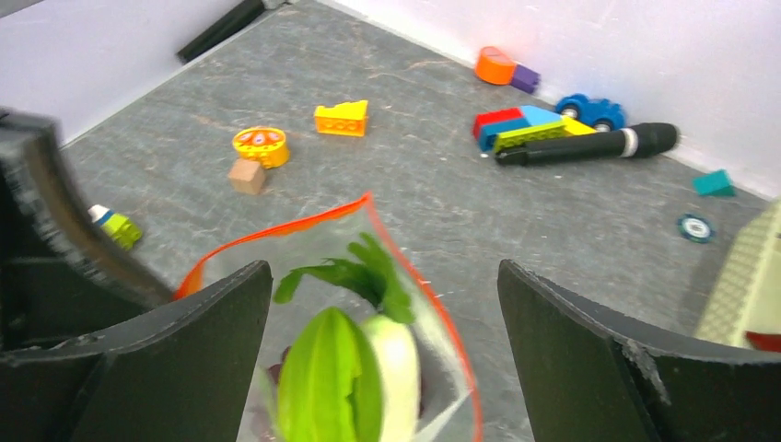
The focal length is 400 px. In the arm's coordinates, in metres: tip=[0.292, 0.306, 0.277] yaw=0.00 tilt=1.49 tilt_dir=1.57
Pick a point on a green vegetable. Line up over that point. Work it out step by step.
Green vegetable: pixel (327, 378)
Spot straight below the gripper: (384, 364)
Error right in the image ≈ -0.032 m
Error up in the image ≈ -0.017 m
Image right, in the arm's axes = (cos(yaw), sin(yaw)) = (cos(0.00), sin(0.00)) = (1.000, 0.000)
Image up, in the arm's axes = (-sin(yaw), cos(yaw)) = (0.000, 1.000)
Move = error right * image right + error up * image up = -0.032 * (1.000, 0.000) + (-0.017) * (0.000, 1.000) = (-0.032, -0.017) m
Target = tip + move = (0.292, 0.306) + (-0.032, -0.017) = (0.260, 0.289) m
Distance to move = sqrt((-0.032)^2 + (-0.017)^2) = 0.036 m
Lined up already (within 0.02 m)? 0.036 >= 0.02, so no
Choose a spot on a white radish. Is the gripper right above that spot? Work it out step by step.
White radish: pixel (394, 354)
Spot straight below the gripper: (384, 364)
Error right in the image ≈ 0.007 m
Error up in the image ≈ 0.007 m
Image right, in the arm's axes = (cos(yaw), sin(yaw)) = (cos(0.00), sin(0.00)) = (1.000, 0.000)
Image up, in the arm's axes = (-sin(yaw), cos(yaw)) = (0.000, 1.000)
Move = error right * image right + error up * image up = 0.007 * (1.000, 0.000) + 0.007 * (0.000, 1.000) = (0.007, 0.007) m
Target = tip + move = (0.292, 0.306) + (0.007, 0.007) = (0.299, 0.313) m
Distance to move = sqrt(0.007^2 + 0.007^2) = 0.010 m
Lined up (within 0.02 m)? 0.010 < 0.02, so yes
